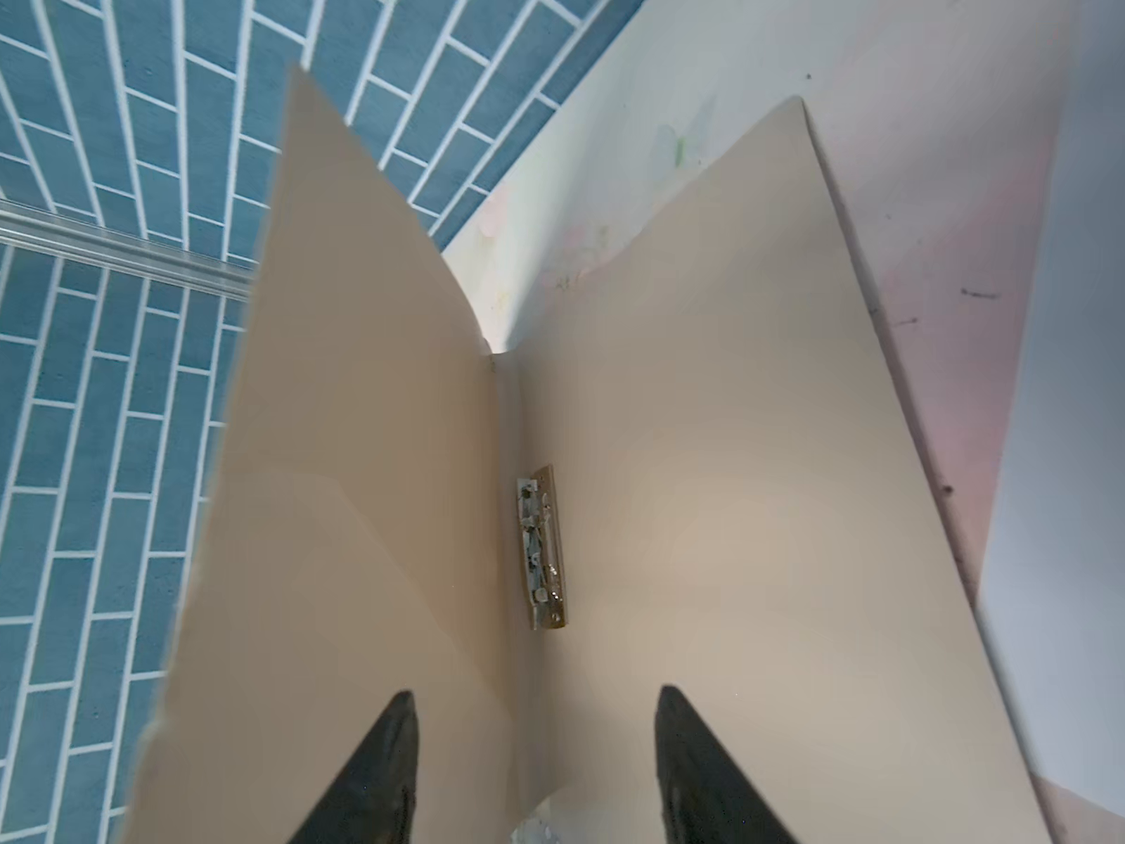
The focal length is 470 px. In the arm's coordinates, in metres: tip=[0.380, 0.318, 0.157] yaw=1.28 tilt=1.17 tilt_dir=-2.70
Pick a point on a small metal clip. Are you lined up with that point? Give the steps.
Small metal clip: at (539, 529)
Where the gripper would land, going straight down: (857, 655)
Offset right in the image ≈ -0.185 m
Offset up in the image ≈ 0.060 m
Image right, in the arm's axes = (cos(yaw), sin(yaw)) = (cos(1.28), sin(1.28)) = (0.287, 0.958)
Image up, in the arm's axes = (-sin(yaw), cos(yaw)) = (-0.958, 0.287)
Move = offset right × image right + offset up × image up = -0.185 × (0.287, 0.958) + 0.060 × (-0.958, 0.287) = (-0.111, -0.160) m
Target = tip + move = (0.380, 0.318) + (-0.111, -0.160) = (0.269, 0.158) m
Length of the move = √((-0.111)² + (-0.160)²) = 0.195 m
Lined up (within 0.02 m)? 0.195 ≥ 0.02, so no
